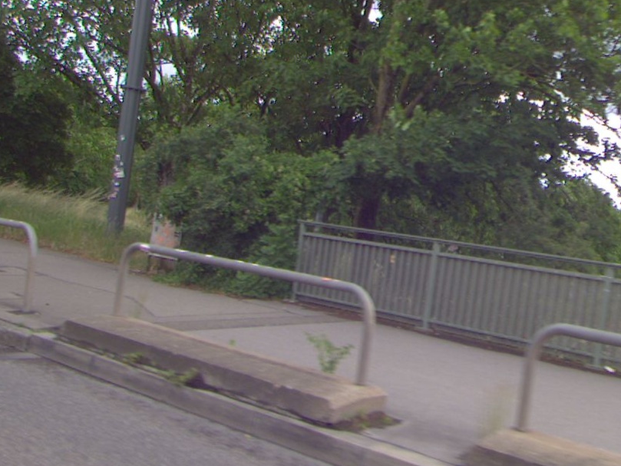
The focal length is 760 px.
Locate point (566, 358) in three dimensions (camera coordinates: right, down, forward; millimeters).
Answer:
(3056, 1453, 8685)

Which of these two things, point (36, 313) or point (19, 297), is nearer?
point (36, 313)

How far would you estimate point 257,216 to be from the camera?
39.9 feet

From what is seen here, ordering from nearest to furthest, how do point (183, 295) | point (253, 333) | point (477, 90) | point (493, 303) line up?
point (253, 333) < point (493, 303) < point (183, 295) < point (477, 90)

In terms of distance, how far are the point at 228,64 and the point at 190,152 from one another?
6718 mm

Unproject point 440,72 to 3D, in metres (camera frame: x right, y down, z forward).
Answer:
(2.42, -2.86, 13.89)

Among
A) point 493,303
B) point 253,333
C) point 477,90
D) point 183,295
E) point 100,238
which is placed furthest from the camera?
point 100,238

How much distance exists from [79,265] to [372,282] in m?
5.75

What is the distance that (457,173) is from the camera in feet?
37.0

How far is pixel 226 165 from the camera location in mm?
12379

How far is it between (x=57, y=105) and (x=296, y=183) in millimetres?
13908

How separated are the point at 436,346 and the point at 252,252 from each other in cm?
436

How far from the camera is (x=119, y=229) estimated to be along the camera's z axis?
642 inches

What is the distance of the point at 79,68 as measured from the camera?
2194 cm

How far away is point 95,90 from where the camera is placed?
19.8 m

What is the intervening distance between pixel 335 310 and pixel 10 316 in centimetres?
433

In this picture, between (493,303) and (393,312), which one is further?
(393,312)

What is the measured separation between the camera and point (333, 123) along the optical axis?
2311 cm

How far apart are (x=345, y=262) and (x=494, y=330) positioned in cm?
265

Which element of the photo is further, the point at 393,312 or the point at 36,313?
the point at 393,312

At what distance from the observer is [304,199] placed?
12058mm

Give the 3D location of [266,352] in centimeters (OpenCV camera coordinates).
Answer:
(-40, 114, 775)

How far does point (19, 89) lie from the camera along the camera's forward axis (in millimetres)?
18231
